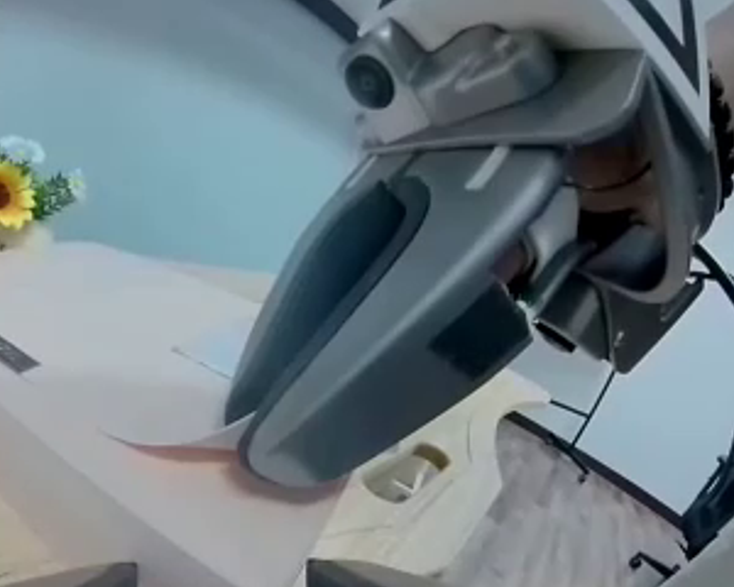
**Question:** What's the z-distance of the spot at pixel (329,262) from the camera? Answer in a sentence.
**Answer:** Its depth is about 12.8 centimetres.

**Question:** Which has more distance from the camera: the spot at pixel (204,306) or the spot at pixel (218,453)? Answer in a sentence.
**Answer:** The spot at pixel (204,306) sits farther back.

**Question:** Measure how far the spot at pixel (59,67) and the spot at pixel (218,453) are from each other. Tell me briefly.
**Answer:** Roughly 110.5 centimetres.

